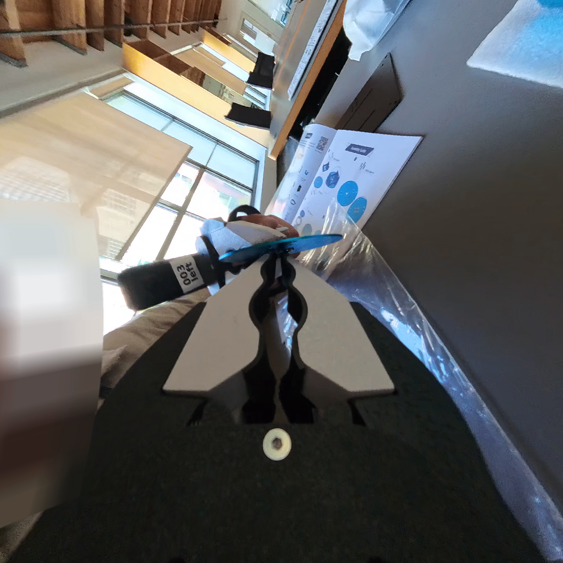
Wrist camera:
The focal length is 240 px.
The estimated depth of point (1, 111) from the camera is 2121 millimeters.
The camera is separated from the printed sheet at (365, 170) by 288 millimeters.
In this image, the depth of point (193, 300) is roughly 484 millimeters.
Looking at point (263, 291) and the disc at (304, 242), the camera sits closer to point (263, 291).
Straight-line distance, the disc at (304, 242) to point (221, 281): 134 millimeters.
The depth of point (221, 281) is 244 millimeters.
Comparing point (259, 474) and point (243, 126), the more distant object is point (243, 126).
